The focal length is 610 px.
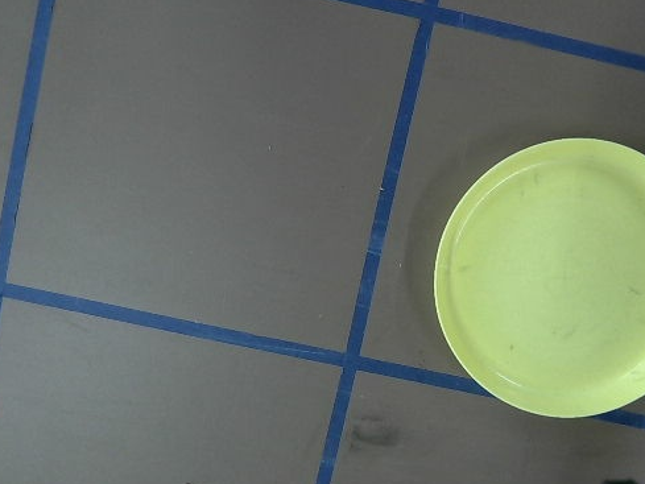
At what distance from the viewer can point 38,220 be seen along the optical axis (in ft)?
1.378

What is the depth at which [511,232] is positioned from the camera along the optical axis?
0.402 m

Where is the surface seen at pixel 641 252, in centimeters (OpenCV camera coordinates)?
(21.6, 0.7, 39.8)

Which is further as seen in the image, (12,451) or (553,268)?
(12,451)

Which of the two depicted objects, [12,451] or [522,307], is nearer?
[522,307]

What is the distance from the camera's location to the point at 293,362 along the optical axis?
1.370ft

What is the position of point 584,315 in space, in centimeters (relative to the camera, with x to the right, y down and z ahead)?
(17.9, 5.0, 40.3)

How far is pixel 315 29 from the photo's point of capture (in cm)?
40.4

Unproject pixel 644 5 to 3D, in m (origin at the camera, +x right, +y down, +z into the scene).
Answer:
(0.212, -0.156, 0.393)

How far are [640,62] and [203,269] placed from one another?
32.2cm

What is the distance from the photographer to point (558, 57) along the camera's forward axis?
0.398m

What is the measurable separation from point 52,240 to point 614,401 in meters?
0.393

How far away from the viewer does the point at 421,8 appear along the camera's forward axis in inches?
15.77

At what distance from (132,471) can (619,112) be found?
1.353 ft

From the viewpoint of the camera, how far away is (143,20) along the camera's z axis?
409 millimetres

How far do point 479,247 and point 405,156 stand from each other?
0.257 ft

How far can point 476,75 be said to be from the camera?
401 mm

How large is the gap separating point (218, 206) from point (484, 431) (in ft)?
0.788

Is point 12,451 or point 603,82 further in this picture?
point 12,451

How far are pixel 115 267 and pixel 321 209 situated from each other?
14.3 cm

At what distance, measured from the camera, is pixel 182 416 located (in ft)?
1.389
